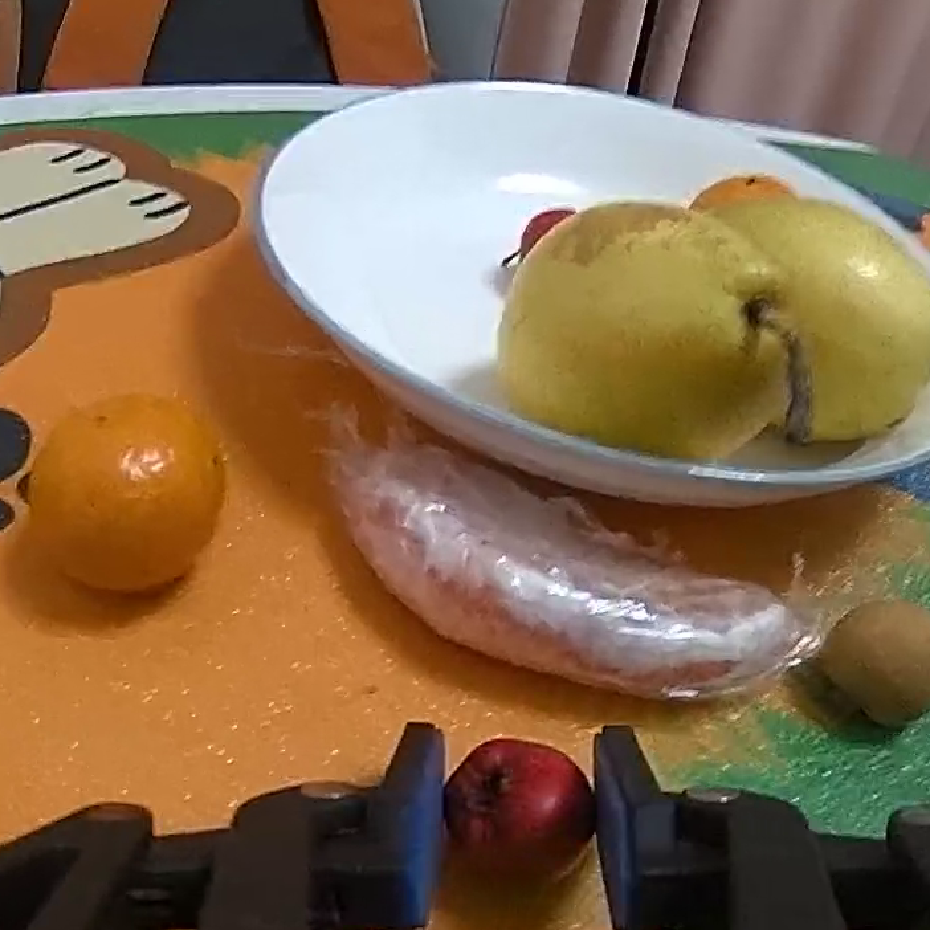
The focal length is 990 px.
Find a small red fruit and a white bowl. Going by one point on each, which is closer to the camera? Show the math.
Small red fruit: at (519, 806), depth ≈ 13.1 cm
White bowl: at (375, 200), depth ≈ 28.4 cm
Compare the depths: 13.1 < 28.4
Closer: small red fruit
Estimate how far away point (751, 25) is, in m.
1.52
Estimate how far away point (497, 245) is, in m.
0.30
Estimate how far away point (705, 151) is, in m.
0.33
